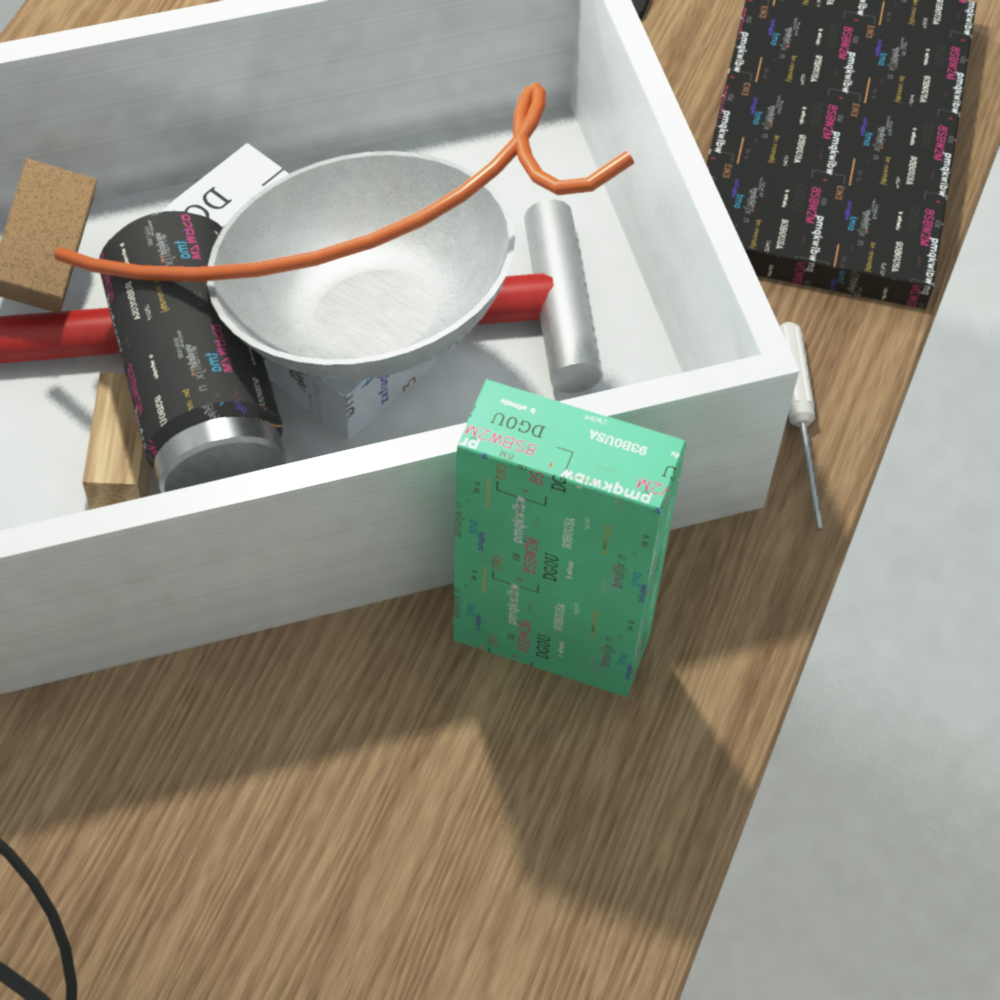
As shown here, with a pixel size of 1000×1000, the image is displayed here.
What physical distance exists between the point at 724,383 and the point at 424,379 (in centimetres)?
20.0

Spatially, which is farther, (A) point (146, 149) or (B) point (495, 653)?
(A) point (146, 149)

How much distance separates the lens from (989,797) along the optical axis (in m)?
1.696

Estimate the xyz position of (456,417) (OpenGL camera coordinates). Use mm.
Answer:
(-23, 43, -1066)

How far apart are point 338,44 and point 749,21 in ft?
0.847

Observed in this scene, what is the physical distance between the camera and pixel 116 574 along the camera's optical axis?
0.919m

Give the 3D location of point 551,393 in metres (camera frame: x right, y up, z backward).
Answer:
(0.027, 0.056, -1.076)

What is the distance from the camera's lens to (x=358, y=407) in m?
1.041

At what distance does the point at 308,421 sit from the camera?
1.062 meters

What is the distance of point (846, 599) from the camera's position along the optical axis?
5.877 feet

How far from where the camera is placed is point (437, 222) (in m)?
1.023

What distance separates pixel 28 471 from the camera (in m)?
1.041

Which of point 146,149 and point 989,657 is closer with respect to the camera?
point 146,149

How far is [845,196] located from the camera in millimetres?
1128

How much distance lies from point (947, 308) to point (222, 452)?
116.9 centimetres

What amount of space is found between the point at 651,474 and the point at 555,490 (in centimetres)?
4.1

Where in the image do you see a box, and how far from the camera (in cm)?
[560, 535], 88.3 cm

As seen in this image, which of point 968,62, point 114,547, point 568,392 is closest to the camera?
point 114,547
